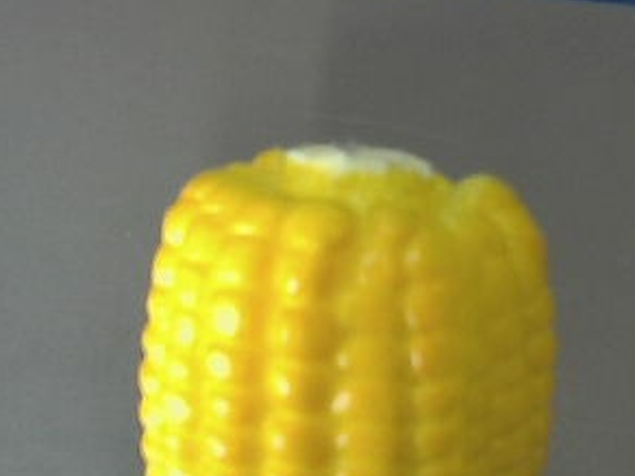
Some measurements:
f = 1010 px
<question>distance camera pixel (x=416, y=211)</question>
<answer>0.115 metres</answer>
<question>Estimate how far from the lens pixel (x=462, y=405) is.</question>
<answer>0.113 metres</answer>
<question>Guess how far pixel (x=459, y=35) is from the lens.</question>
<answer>0.244 metres</answer>
